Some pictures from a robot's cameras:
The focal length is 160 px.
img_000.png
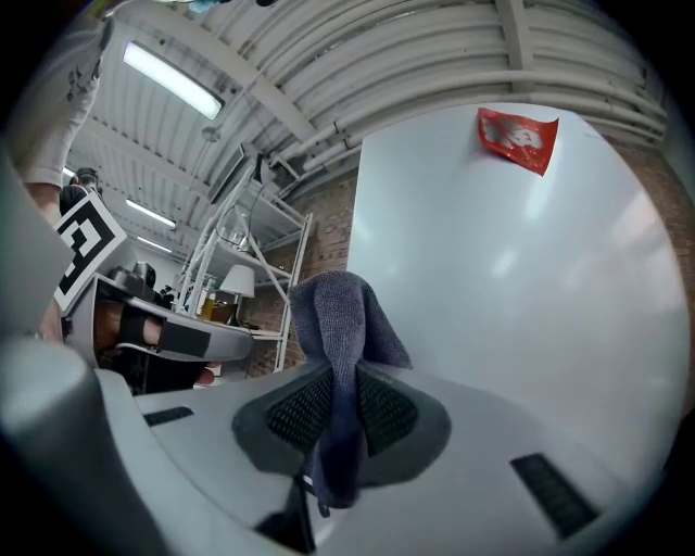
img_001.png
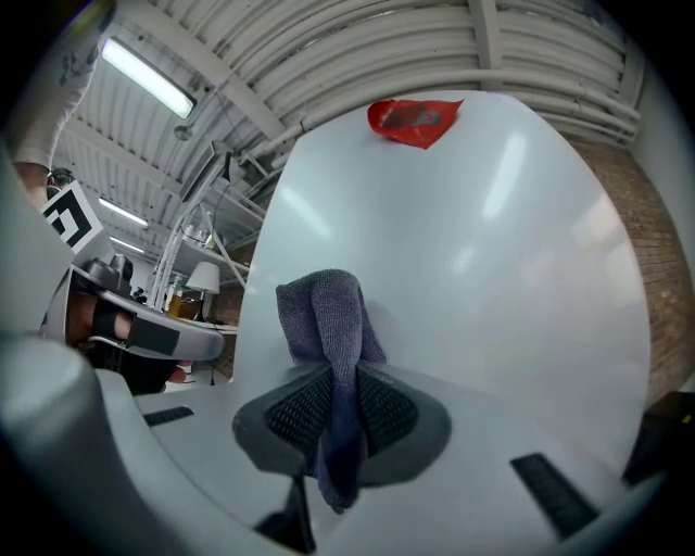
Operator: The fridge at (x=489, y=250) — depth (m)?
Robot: ~0.107 m
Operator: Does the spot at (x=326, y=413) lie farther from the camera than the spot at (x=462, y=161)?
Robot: Nope
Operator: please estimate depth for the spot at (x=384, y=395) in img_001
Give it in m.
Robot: ~0.074 m
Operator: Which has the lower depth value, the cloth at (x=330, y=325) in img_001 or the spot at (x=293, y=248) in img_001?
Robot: The cloth at (x=330, y=325) in img_001
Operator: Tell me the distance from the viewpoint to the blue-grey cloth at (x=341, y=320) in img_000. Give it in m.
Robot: ~0.104 m
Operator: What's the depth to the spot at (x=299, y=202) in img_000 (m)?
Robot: ~1.712 m
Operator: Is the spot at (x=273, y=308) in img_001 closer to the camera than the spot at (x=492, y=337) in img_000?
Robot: Nope
